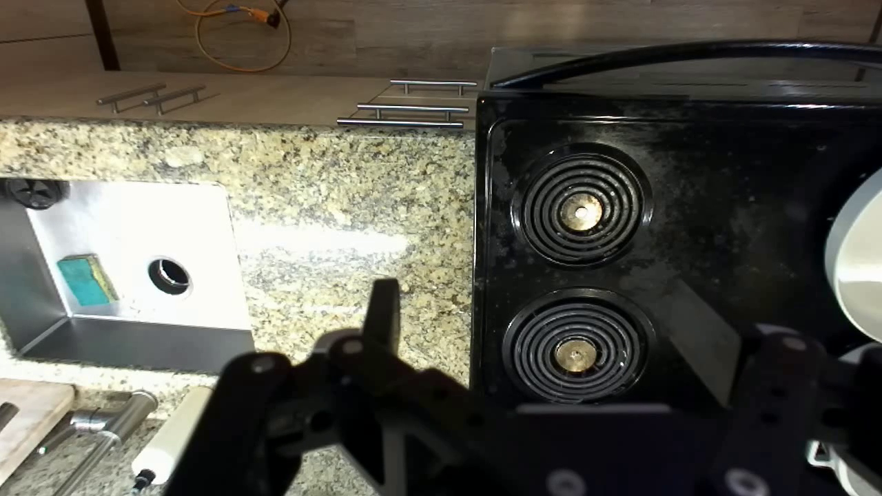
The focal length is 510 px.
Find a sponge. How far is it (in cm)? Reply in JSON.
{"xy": [83, 279], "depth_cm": 105.3}
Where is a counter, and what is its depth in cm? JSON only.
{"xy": [344, 187], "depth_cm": 76.5}
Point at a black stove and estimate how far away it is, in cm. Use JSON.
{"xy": [723, 193], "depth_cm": 67.1}
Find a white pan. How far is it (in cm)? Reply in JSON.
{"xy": [860, 262], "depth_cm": 64.8}
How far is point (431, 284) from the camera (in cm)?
82.7
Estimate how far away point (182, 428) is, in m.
0.903
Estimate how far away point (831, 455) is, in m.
0.702
